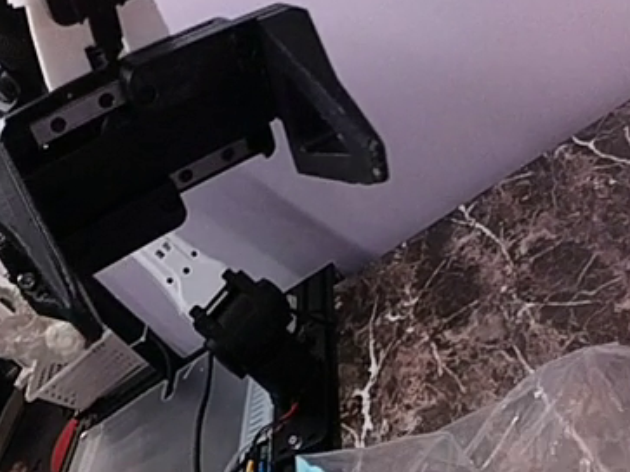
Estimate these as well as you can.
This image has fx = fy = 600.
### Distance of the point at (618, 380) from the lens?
About 37.3 cm.

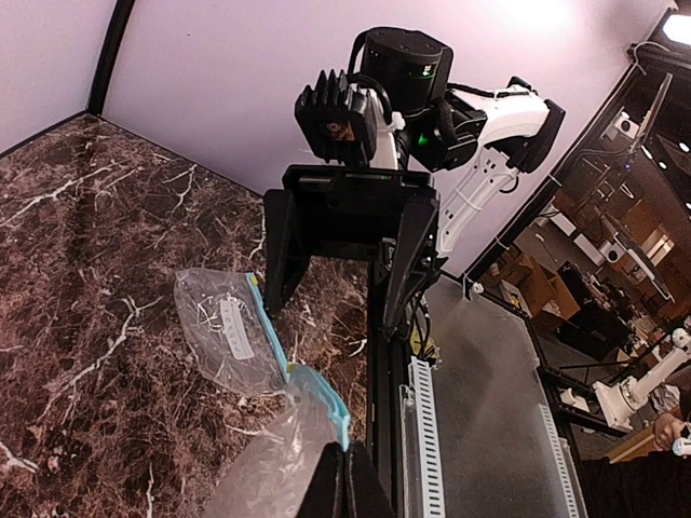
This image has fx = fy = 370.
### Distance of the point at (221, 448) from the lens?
About 34.4 cm.

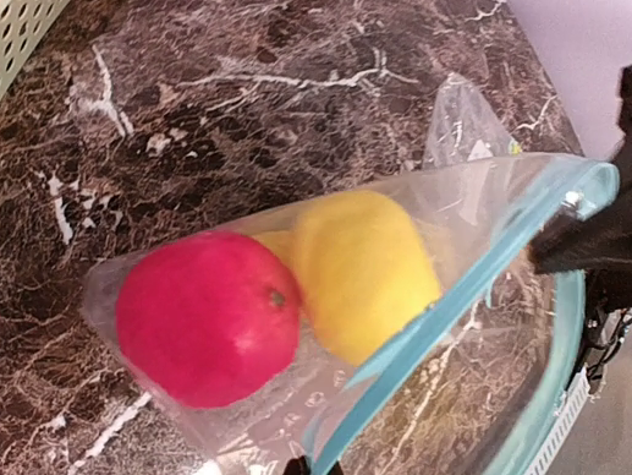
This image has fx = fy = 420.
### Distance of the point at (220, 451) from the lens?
About 21.5 cm.

